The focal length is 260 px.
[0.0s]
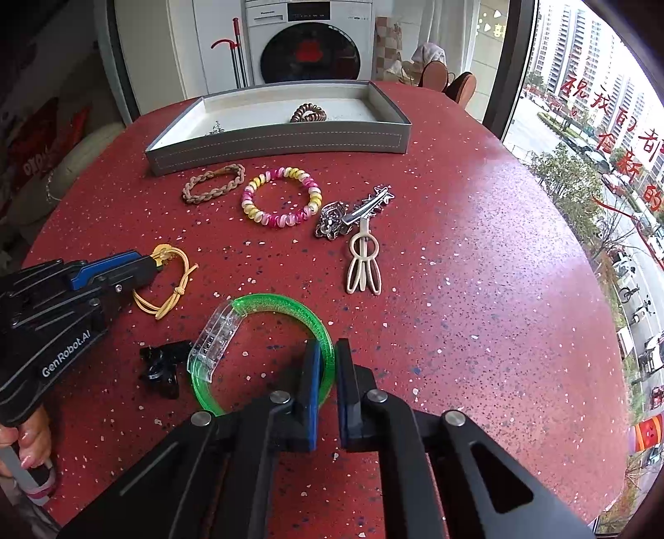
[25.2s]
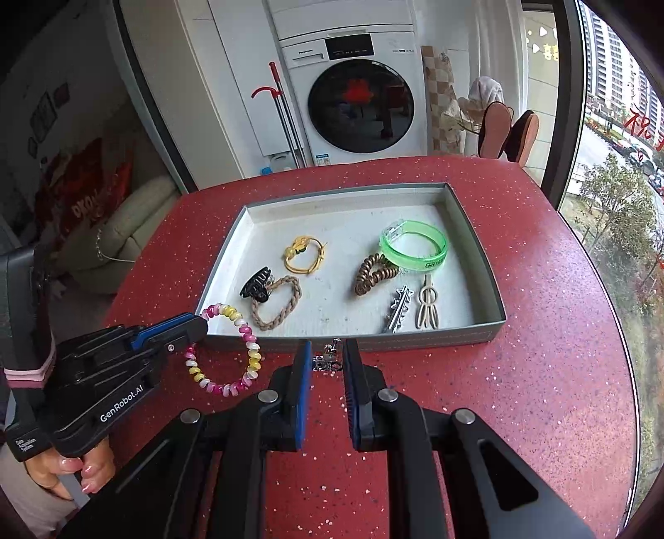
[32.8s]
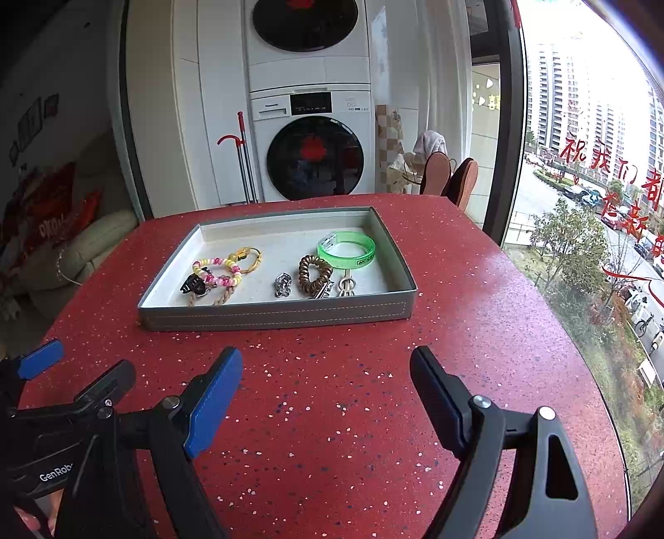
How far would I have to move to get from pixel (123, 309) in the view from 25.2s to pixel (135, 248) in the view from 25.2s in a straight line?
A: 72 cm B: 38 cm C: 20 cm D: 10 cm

A: 72 cm

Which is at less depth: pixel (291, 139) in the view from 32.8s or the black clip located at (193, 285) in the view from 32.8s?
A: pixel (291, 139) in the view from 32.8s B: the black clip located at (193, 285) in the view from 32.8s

B: the black clip located at (193, 285) in the view from 32.8s

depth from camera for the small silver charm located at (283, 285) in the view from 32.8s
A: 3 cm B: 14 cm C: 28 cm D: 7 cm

C: 28 cm

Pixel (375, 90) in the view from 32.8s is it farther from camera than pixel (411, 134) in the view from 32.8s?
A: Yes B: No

B: No

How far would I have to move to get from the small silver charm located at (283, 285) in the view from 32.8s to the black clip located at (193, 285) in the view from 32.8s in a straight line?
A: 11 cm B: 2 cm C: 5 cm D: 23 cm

A: 11 cm

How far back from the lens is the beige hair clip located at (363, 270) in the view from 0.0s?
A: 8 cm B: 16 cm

B: 16 cm

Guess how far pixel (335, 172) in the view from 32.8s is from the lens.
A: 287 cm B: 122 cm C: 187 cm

B: 122 cm

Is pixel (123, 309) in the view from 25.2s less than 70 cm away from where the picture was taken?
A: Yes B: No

A: Yes

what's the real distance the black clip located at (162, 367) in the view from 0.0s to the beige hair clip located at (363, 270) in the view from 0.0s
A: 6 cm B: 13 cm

B: 13 cm

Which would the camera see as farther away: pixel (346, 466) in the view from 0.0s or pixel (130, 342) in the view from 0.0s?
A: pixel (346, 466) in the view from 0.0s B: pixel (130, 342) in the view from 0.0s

B: pixel (130, 342) in the view from 0.0s

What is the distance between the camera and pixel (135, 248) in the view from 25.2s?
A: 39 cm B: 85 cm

B: 85 cm

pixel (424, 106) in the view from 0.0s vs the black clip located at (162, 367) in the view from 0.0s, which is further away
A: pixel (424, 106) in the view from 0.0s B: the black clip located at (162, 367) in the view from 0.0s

A: pixel (424, 106) in the view from 0.0s

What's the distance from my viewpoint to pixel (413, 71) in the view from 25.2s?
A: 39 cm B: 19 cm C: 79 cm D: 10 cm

C: 79 cm

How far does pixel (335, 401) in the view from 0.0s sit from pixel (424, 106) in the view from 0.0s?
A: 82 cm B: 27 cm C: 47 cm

C: 47 cm

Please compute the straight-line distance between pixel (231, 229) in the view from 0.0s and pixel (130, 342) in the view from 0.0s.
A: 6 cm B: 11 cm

B: 11 cm

